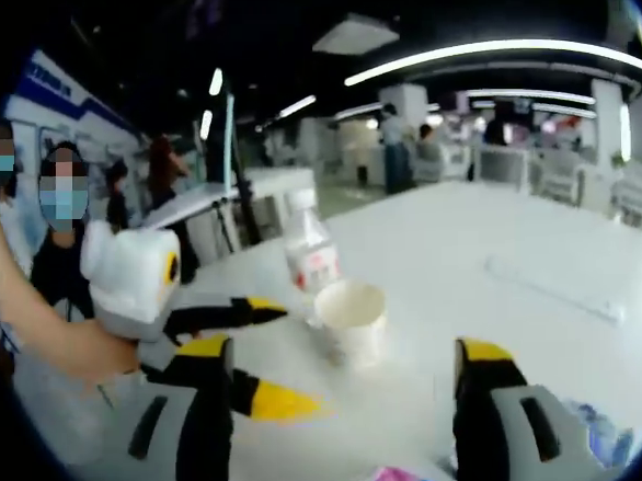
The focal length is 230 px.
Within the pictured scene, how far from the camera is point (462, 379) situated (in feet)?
0.224

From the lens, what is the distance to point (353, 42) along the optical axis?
92.62 inches

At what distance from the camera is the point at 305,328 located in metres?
0.297

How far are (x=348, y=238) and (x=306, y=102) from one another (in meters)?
5.218

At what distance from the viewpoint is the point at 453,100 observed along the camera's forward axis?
2.454m

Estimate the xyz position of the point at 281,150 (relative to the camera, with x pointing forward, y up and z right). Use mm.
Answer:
(4955, 2024, -931)

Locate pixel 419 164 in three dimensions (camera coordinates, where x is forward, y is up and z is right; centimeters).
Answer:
(263.0, 95.5, 121.7)

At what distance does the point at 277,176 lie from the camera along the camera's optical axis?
6.362 feet

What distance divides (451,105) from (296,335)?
11.609ft

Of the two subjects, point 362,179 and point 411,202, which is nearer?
point 411,202

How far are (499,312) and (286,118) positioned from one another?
542.3 cm

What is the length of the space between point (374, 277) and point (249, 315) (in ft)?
0.751

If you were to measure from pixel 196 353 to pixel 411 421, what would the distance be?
187mm

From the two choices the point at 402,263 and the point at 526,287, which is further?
the point at 402,263

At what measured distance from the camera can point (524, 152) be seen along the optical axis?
3.615 feet

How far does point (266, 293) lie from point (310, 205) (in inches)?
8.24

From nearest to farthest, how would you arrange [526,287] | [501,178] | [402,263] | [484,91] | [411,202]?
[526,287]
[402,263]
[411,202]
[501,178]
[484,91]

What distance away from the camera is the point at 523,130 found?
1.860m

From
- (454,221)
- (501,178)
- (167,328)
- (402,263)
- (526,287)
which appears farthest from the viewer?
(501,178)

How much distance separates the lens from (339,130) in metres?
4.945

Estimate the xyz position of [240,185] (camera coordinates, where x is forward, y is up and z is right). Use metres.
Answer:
(0.678, 0.168, -0.251)

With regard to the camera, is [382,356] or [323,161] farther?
[323,161]

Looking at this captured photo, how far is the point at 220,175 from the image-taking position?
56.5 cm
